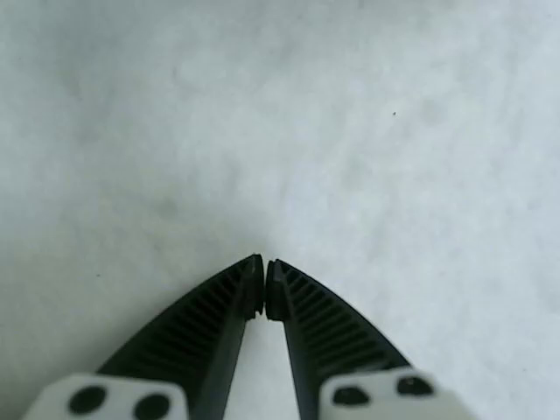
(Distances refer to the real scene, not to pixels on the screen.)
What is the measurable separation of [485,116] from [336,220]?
0.221 feet

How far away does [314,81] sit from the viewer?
141 millimetres

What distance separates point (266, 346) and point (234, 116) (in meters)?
0.080

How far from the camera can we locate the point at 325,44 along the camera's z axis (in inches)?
5.63

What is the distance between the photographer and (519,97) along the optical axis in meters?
0.147

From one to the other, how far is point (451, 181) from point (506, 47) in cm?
5.6

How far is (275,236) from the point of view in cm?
13.7

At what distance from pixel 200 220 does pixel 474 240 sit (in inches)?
3.83

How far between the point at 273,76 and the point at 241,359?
0.098 meters

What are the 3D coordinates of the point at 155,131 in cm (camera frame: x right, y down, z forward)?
(-4.6, -2.7, 13.6)

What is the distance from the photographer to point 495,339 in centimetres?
14.0

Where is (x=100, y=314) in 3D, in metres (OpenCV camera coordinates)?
(-0.061, 0.034, 0.130)

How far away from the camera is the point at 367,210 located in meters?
0.139

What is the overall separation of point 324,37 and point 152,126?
69 mm

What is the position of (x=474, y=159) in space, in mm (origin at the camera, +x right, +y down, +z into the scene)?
(68, -18, 144)

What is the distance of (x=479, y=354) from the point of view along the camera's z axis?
0.457ft

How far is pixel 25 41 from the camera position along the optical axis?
13.5 cm

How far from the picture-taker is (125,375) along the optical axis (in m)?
0.080
